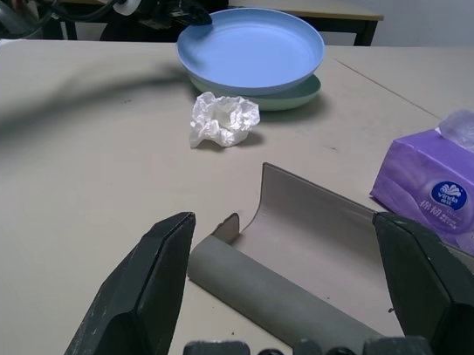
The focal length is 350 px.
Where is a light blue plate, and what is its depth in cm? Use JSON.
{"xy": [254, 51], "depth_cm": 50.5}
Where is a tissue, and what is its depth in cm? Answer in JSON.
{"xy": [223, 120], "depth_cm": 37.1}
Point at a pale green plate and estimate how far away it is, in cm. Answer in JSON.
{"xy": [291, 98], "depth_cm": 43.5}
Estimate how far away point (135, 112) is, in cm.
40.6
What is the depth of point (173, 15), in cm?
45.8
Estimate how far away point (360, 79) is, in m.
0.635
